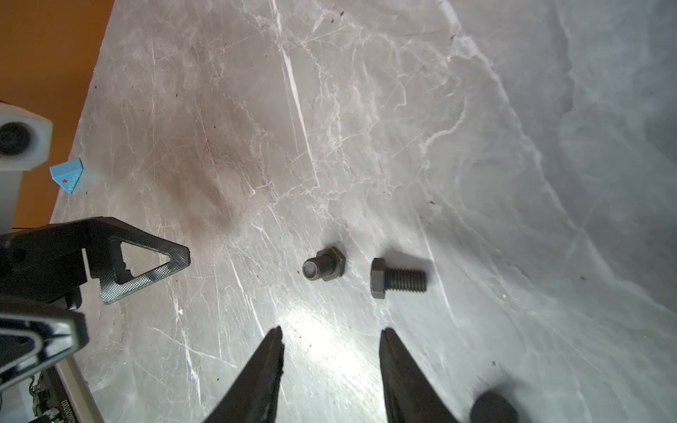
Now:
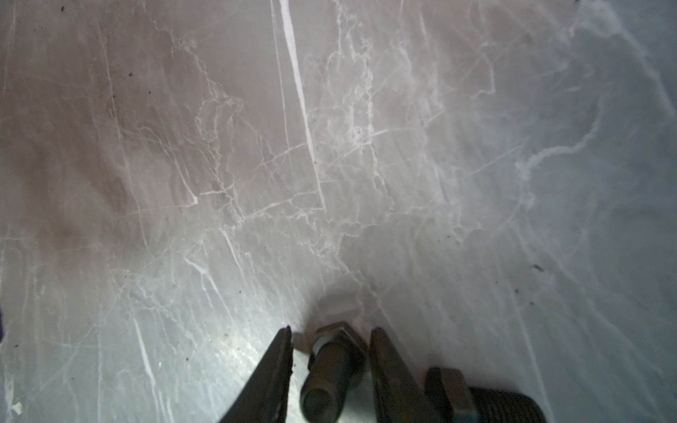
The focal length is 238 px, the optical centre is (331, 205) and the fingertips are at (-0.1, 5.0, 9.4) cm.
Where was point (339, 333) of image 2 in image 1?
[328, 250]
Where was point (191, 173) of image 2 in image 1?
[250, 177]
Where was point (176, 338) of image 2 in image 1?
[251, 266]
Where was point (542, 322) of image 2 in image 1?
[434, 232]
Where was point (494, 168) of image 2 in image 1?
[407, 149]
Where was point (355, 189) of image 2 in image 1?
[334, 173]
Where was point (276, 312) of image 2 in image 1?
[299, 246]
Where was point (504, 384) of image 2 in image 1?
[415, 267]
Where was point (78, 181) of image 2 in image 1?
[195, 191]
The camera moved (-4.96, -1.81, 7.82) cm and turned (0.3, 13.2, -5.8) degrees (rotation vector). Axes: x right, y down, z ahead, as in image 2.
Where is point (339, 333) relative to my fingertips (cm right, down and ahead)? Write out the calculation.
Same point in image 1: (328, 250)
Lens distortion: small
Corrected for the turn = (328, 250) rotated by (-0.3, -13.2, 5.8) degrees = (267, 249)
Parallax in y = 249 - 333 = -84 px
Pixels from centre = 249 - 205 = 44 px
Depth = (focal length · move down - pixels from centre · move ahead) / parallax = (238 · (-1.81) - 44 · 7.82) / (-84) = (-430.78 - 344.08) / (-84) = -774.86 / (-84) = 9.2 cm
Right of the camera ≈ 0.3 cm
Down from the camera ≈ 4.7 cm
From the fingertips = (right, down, depth) - fingertips = (0.3, 4.7, 9.2) - (-0.1, 5.0, 9.4) = (0.4, -0.3, -0.2) cm
Between the fingers? yes
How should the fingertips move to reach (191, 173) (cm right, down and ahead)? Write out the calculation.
Same point in image 1: (250, 177)
Lens distortion: small, but non-square pixels can throw off triangulation
Estimated depth ≈ 12.8 cm
Right of the camera = (x - centre x) · depth / focal length = (191 - 331) · 12.8 / 238 = -7.5 cm
Down from the camera = (y - centre y) · depth / focal length = (173 - 205) · 12.8 / 238 = -1.7 cm
From the fingertips = (right, down, depth) - fingertips = (-7.5, -1.7, 12.8) - (-0.1, 5.0, 9.4) = (-7.4, -6.7, 3.4) cm
Between the fingers? no
